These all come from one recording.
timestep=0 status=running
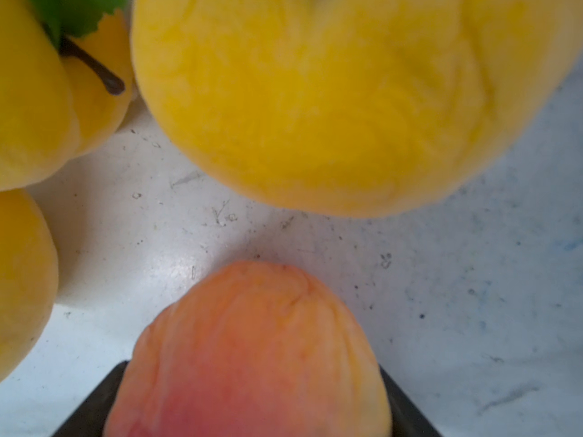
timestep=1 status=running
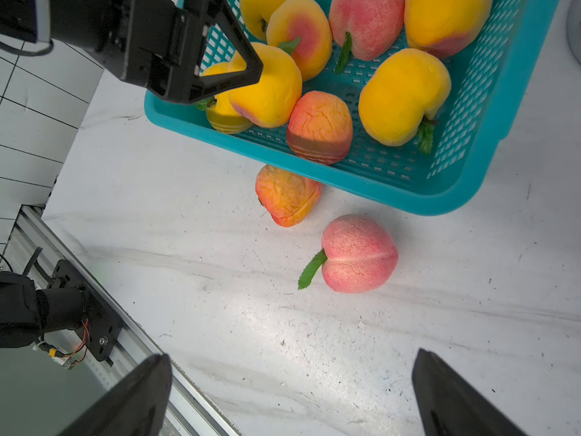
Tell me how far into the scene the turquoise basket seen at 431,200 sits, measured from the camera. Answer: The camera is 18.5 cm from the turquoise basket seen at 431,200.
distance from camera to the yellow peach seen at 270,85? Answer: Close to 25.9 cm.
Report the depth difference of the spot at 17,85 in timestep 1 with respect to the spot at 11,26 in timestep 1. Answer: My estimate is 37.4 cm.
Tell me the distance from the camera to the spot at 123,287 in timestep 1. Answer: About 42.5 cm from the camera.
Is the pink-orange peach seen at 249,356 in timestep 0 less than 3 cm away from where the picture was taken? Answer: no
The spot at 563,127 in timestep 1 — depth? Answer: 24.8 cm or so.
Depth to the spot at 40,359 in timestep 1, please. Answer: Somewhere near 47.5 cm.
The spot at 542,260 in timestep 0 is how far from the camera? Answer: About 10.6 cm from the camera.
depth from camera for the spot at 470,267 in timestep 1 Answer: The depth is 25.8 cm.
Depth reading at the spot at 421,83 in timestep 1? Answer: Depth: 23.3 cm.
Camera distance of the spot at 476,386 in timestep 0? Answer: That's 11.4 cm.
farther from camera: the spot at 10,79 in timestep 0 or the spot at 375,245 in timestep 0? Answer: Probably the spot at 375,245 in timestep 0.
